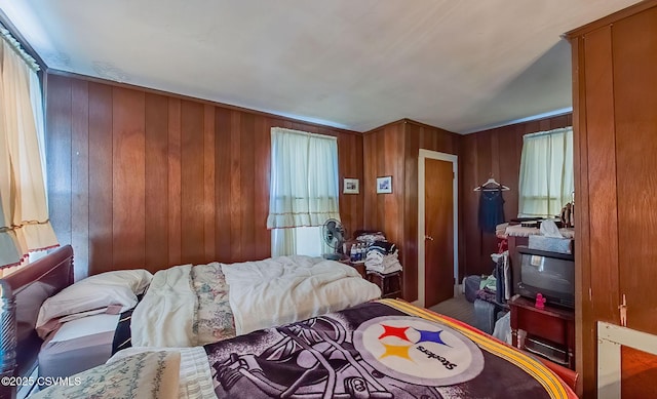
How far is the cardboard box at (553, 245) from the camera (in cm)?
188.7
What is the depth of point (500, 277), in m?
2.28
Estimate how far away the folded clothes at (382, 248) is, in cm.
336.5
